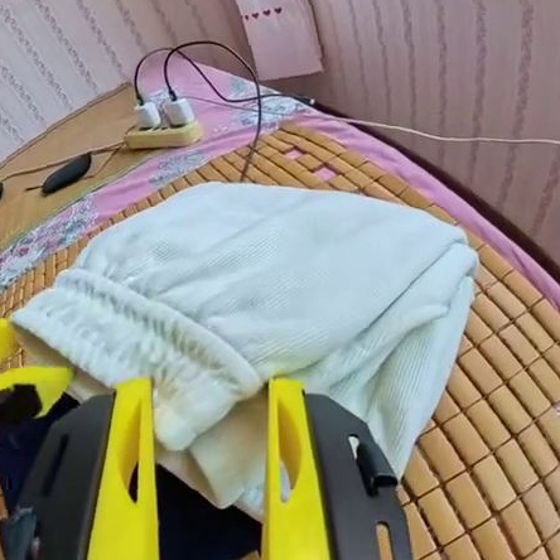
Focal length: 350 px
**Question:** distance the point at (496, 319) and the point at (148, 92)
(in cm) Format: JSON
**Answer:** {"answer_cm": 109.4}

**Question:** Along the viewing direction, how far away is the point at (222, 168)? (in cm) Format: JSON
**Answer:** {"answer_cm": 52.5}

**Question:** Taking depth into account, what's the distance between the point at (426, 534) and the point at (62, 153)? (in cm) Format: JSON
**Answer:** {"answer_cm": 110.9}

**Question:** Depth difference? the point at (104, 170) vs. the point at (496, 319). (in cm) Format: JSON
**Answer:** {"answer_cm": 39.8}

**Question:** Which one is farther, camera-wise: the point at (426, 534) or the point at (62, 153)? Format: JSON
**Answer:** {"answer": "point at (62, 153)"}

**Question:** In this picture, how far from the camera is the point at (148, 92)? (in cm) Format: JSON
**Answer:** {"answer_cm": 99.1}

**Question:** Depth reading at the point at (83, 114)? (in cm) Format: JSON
**Answer:** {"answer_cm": 110.0}

